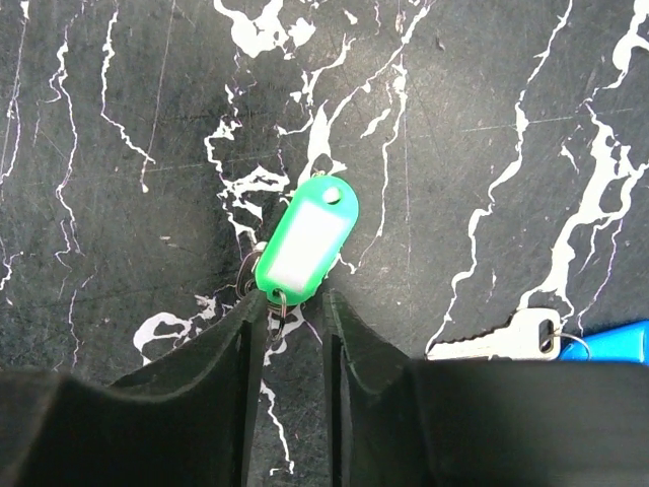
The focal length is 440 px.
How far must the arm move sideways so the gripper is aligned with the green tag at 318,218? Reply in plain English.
0.4 in right to line up with the green tag at 318,218.
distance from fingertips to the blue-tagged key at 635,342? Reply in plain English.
About 5.5 in straight-line.
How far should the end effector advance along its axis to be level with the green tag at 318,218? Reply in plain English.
Still 0.7 in.
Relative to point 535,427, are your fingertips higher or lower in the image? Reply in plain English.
The fingertips are higher in the image.
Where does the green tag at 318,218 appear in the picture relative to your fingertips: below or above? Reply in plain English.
In the picture, the green tag at 318,218 is above the fingertips.
